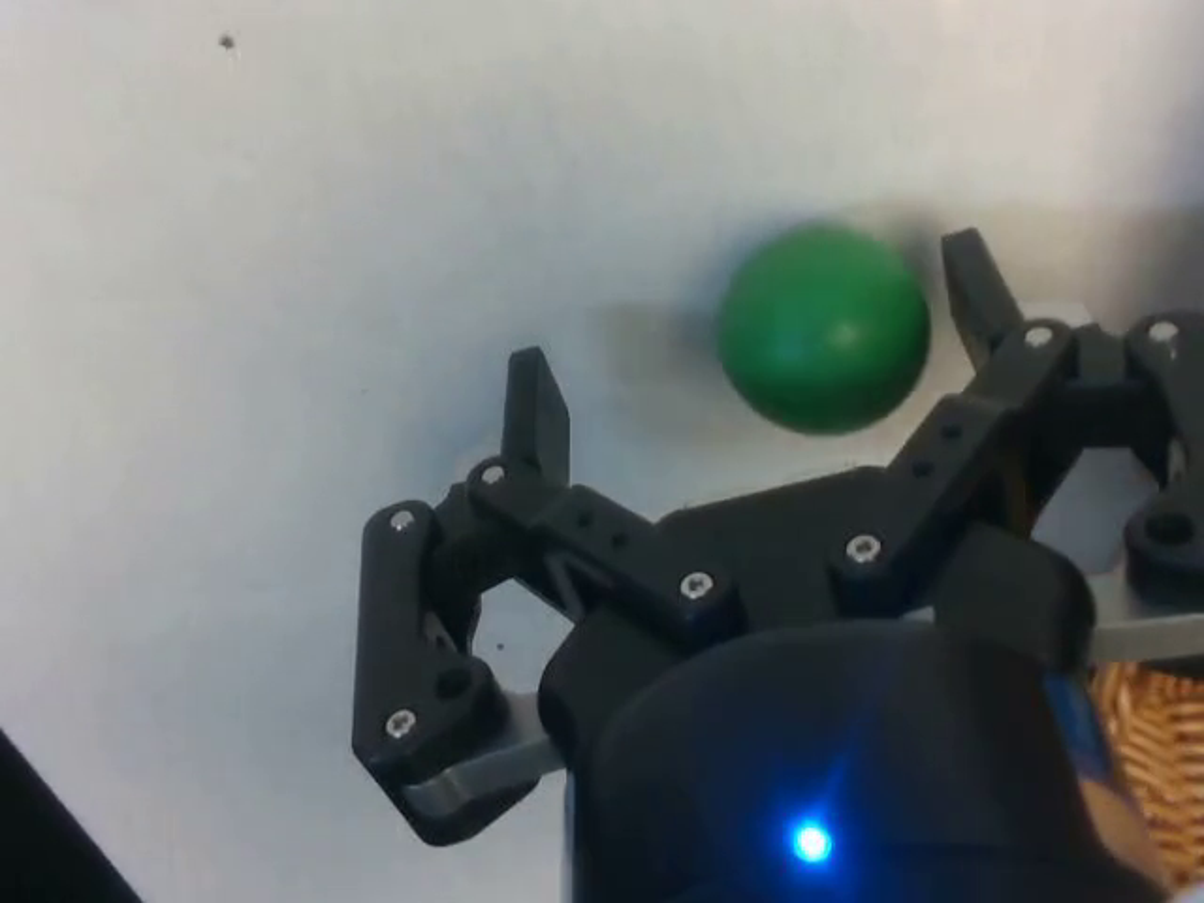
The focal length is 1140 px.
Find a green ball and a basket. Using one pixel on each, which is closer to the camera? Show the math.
Green ball: pixel (824, 311), depth ≈ 21.5 cm
Basket: pixel (1152, 710), depth ≈ 31.4 cm
Depths: 21.5 < 31.4
Answer: green ball
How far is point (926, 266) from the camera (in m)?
0.253
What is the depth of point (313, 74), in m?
0.235
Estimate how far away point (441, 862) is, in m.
0.427
